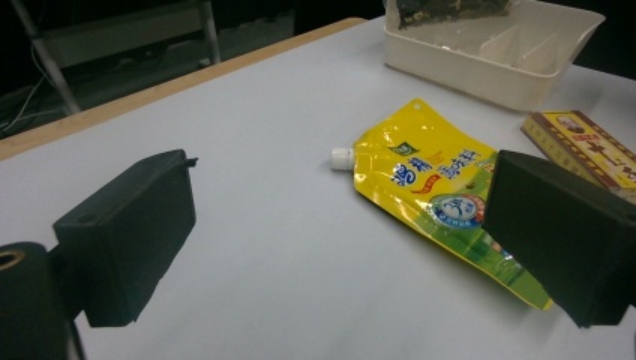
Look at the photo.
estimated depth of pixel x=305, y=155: 32.3cm.
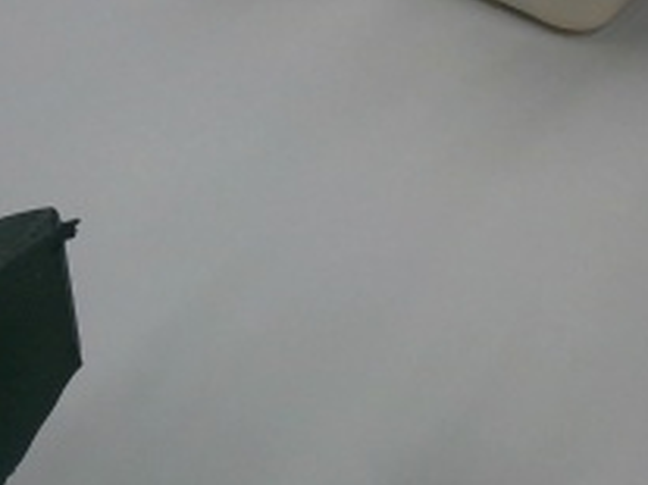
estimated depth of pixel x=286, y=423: 19.5cm.
